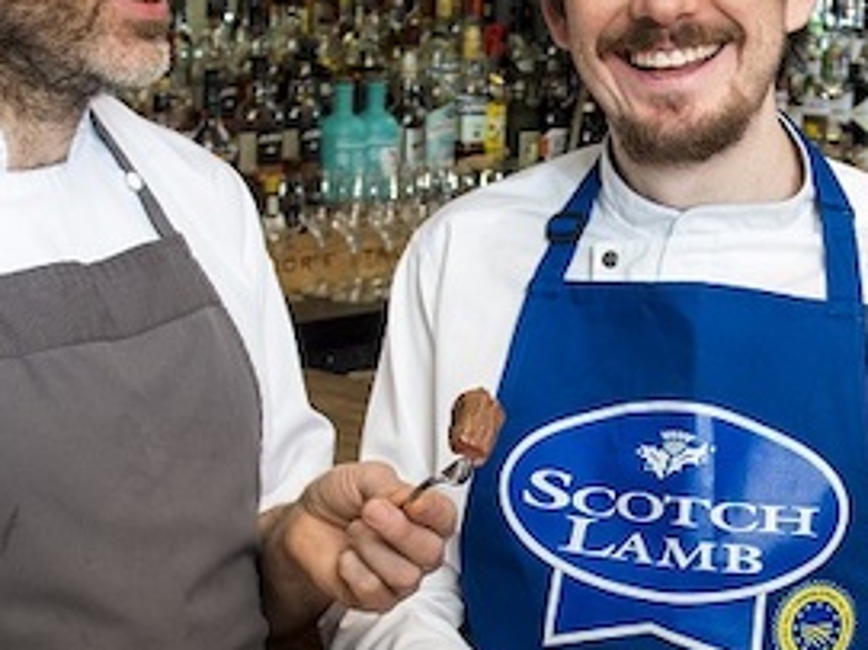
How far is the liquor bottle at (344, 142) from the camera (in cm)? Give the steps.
Edge pixels: (341, 81), (341, 203)
Actual size ≈ 26.7 cm
Apparent size = 203 - 81 = 122 px
Focal length ≈ 2200 px
Depth = focal length · actual size / apparent size = 2200 · 26.7 / 122 = 481.5 cm
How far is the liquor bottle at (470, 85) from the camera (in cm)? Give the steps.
Edge pixels: (470, 20), (470, 158)
Actual size ≈ 32.4 cm
Apparent size = 158 - 20 = 138 px
Depth = focal length · actual size / apparent size = 2200 · 32.4 / 138 = 516.5 cm
